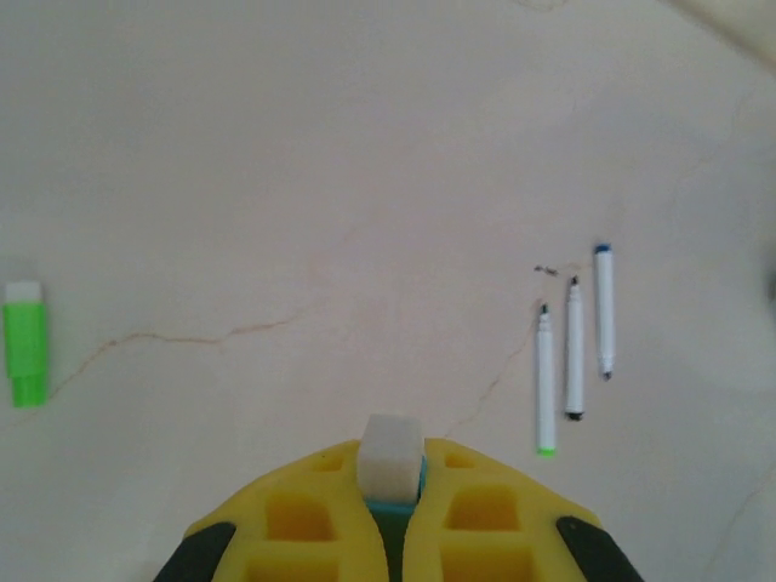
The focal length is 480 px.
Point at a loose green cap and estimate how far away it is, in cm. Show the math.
Position in the image: (24, 343)
Endpoints: (22, 280), (28, 406)
Size in pixels = √((28 - 22)² + (406 - 280)²) = 126 px
Real size ≈ 4.2 cm
Distance from the camera = focal length × real size / size in pixels = 480 × 4.2 / 126 = 16.0 cm
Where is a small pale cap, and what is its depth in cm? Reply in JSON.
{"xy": [391, 451], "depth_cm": 7.2}
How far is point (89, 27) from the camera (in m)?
0.18
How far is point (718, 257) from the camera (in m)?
0.39
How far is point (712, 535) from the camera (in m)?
0.36
